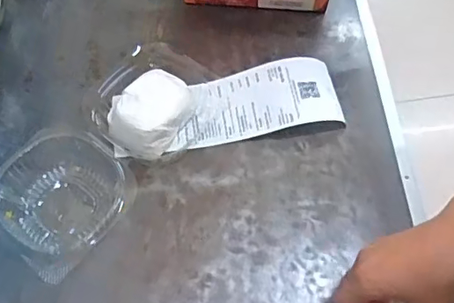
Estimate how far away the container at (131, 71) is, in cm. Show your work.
Edges: (176, 52), (116, 157)
Actual size ≈ 12.5 cm
Apparent size = √((176 − 116)² + (157 − 52)²) = 121 px
Focal length ≈ 510 px
Depth = focal length × actual size ÷ apparent size = 510 × 12.5 ÷ 121 = 52.7 cm
